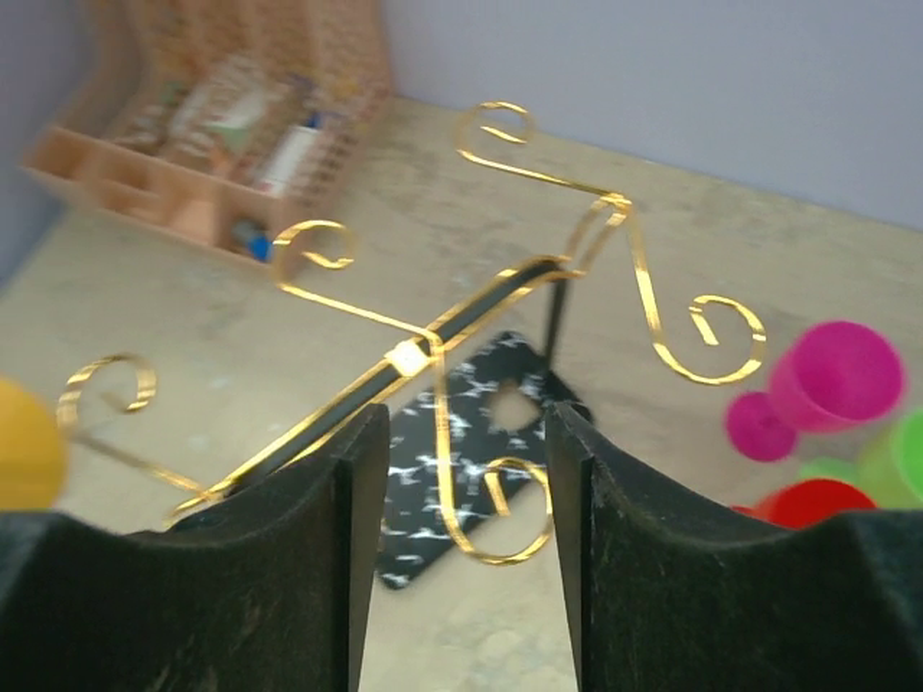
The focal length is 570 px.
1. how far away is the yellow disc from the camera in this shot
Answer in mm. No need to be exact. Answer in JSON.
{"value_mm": 238}
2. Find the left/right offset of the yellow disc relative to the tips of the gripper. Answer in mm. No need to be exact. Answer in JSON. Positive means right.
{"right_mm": -185}
